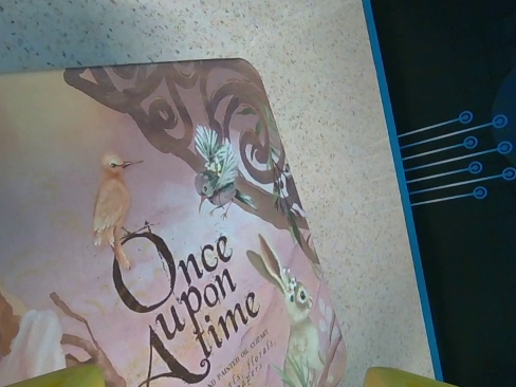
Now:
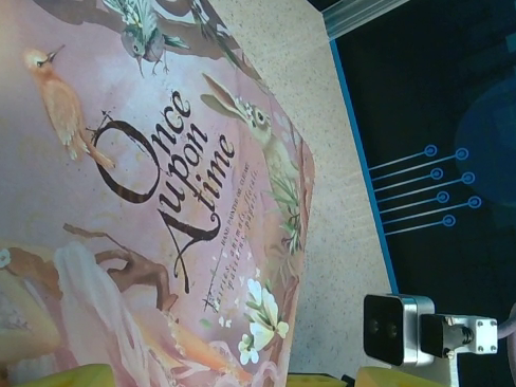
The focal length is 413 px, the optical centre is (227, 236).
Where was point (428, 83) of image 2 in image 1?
[468, 42]
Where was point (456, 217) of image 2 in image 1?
[488, 189]
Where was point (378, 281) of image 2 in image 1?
[398, 254]
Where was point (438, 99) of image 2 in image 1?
[477, 61]
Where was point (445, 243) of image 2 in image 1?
[474, 216]
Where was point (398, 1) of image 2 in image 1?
out of view
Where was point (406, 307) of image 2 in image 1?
moved
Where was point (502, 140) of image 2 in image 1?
out of view
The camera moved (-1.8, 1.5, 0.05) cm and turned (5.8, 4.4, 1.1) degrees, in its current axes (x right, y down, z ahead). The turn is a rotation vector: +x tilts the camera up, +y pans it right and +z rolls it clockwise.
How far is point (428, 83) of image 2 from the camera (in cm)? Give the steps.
Same point in image 1: (468, 42)
Lens distortion: small
Corrected for the turn = (468, 42) rotated by (-5.8, -4.4, -1.1) degrees = (416, 93)
Parallax in x = 416 - 428 = -12 px
Pixels from centre = 416 - 227 = 189 px
Depth = (focal length · move right - pixels from centre · move ahead) / parallax = (413 · (-1.8) - 189 · 0.05) / (-12) = (-743.4 - 9.45) / (-12) = -752.85 / (-12) = 62.7 cm
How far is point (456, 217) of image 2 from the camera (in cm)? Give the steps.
Same point in image 1: (488, 189)
Lens distortion: small
Corrected for the turn = (488, 189) rotated by (-5.8, -4.4, -1.1) degrees = (444, 228)
Parallax in x = 444 - 456 = -12 px
Pixels from centre = 444 - 227 = 217 px
Depth = (focal length · move right - pixels from centre · move ahead) / parallax = (413 · (-1.8) - 217 · 0.05) / (-12) = (-743.4 - 10.85) / (-12) = -754.25 / (-12) = 62.9 cm
